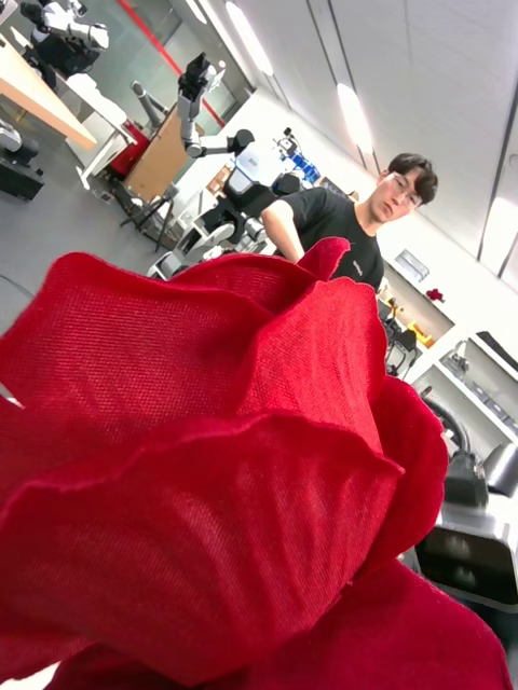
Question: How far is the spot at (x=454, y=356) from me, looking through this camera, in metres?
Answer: Close to 5.158 metres.

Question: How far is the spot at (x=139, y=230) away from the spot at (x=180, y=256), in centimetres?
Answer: roughly 271.8 centimetres

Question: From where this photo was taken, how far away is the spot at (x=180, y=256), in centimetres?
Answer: I'd say 224.4 centimetres.

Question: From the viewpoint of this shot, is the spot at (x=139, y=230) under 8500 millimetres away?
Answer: Yep.

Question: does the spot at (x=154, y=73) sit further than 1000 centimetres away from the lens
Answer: Nope.

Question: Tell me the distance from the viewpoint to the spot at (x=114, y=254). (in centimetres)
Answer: The camera is 362.8 centimetres from the spot at (x=114, y=254).

